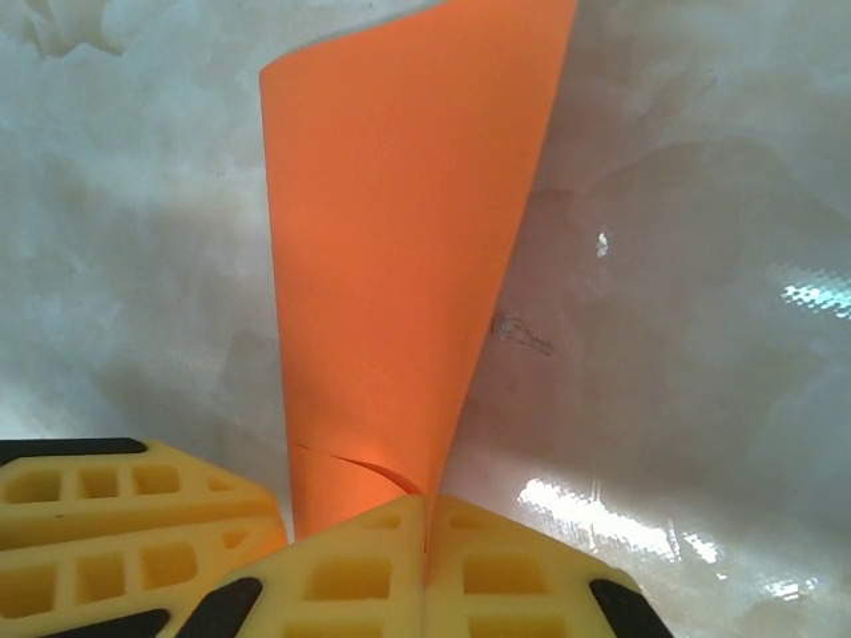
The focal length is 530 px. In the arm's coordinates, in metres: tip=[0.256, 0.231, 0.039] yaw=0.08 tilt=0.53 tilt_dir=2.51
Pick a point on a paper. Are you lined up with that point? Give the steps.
Paper: pixel (399, 239)
Spot straight below the gripper: (483, 460)
Error right in the image ≈ -0.020 m
Error up in the image ≈ 0.052 m
Image right, in the arm's axes = (cos(yaw), sin(yaw)) = (cos(0.08), sin(0.08)) = (0.997, 0.080)
Image up, in the arm's axes = (-sin(yaw), cos(yaw)) = (-0.080, 0.997)
Move = error right × image right + error up × image up = -0.020 × (0.997, 0.080) + 0.052 × (-0.080, 0.997) = (-0.024, 0.050) m
New position = tip + move = (0.256, 0.231) + (-0.024, 0.050) = (0.232, 0.281) m
Length of the move = √((-0.024)² + 0.050²) = 0.055 m
Lined up (within 0.02 m)? 0.055 ≥ 0.02, so no
